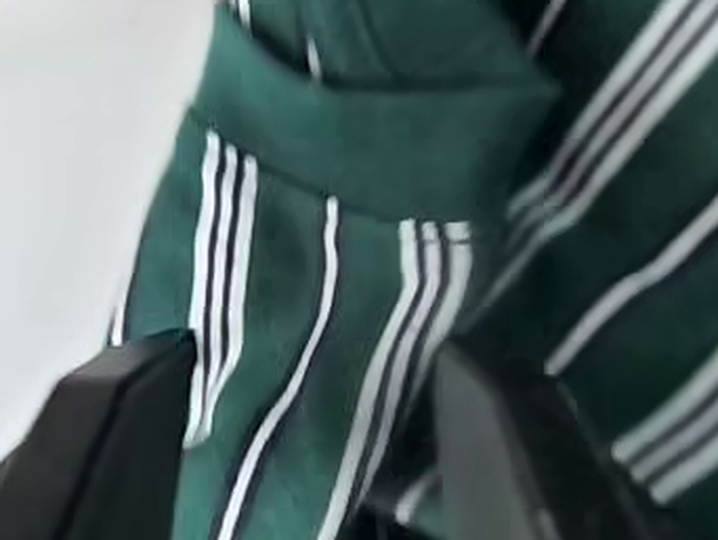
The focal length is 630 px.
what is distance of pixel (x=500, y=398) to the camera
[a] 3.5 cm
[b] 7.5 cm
[b]
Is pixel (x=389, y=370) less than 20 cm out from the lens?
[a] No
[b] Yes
[b]
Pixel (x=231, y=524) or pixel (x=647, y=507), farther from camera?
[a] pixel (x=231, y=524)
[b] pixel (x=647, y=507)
[a]
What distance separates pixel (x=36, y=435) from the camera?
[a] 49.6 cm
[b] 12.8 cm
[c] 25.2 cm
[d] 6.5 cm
[d]
